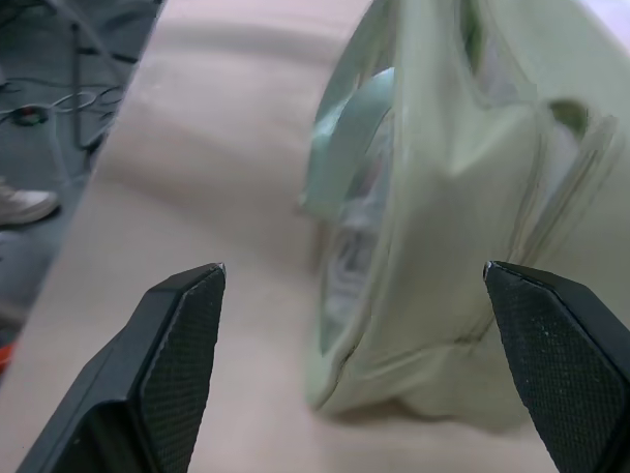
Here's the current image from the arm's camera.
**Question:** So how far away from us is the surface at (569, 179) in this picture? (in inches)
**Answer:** About 4.1in from the camera.

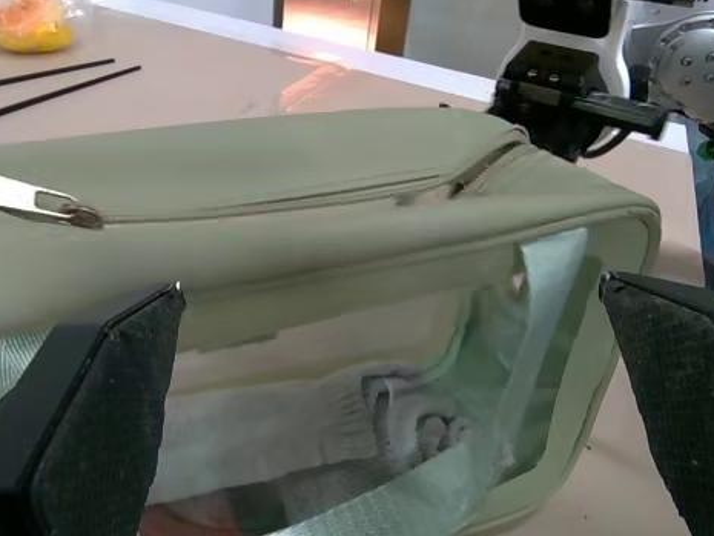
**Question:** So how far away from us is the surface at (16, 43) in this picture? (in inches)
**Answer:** About 22.6in from the camera.

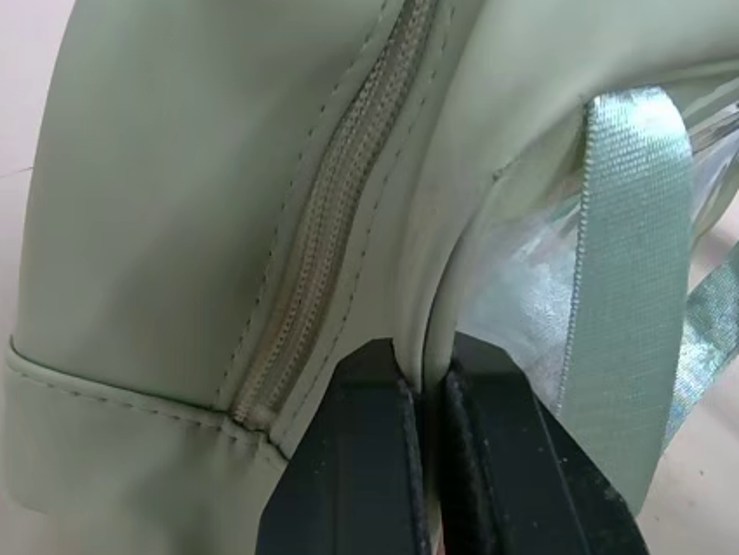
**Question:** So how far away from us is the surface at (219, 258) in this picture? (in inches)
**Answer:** About 4.3in from the camera.

